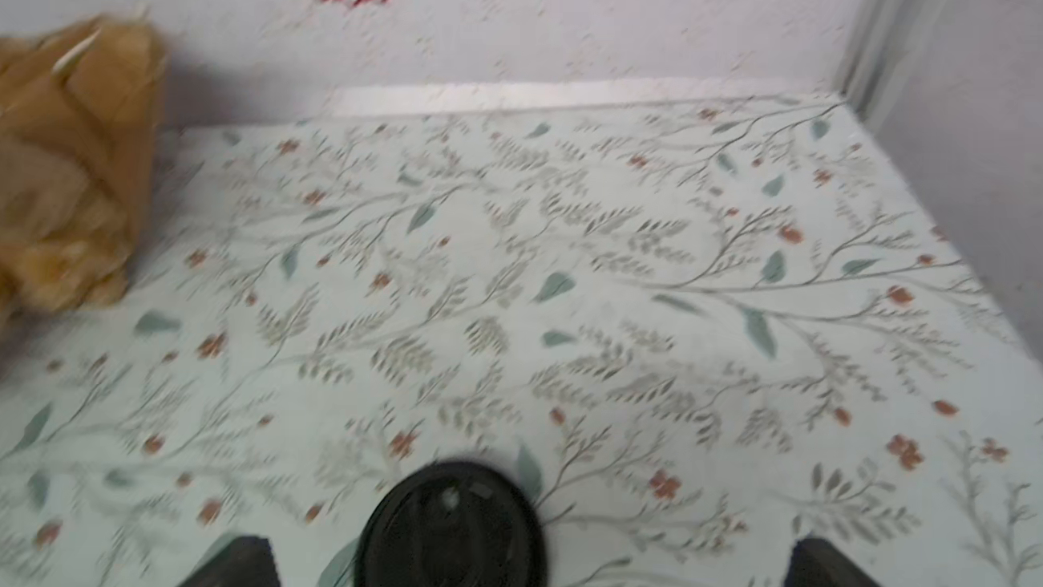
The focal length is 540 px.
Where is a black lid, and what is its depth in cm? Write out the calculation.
Location: (449, 557)
Edges: (353, 574), (546, 574)
Size in the image = 546 − 353 = 193 px
Real size ≈ 8.7 cm
Depth = focal length × real size ÷ size in the image = 540 × 8.7 ÷ 193 = 24.3 cm
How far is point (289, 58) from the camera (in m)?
0.498
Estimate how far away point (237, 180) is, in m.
0.443
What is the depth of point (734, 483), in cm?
27.5
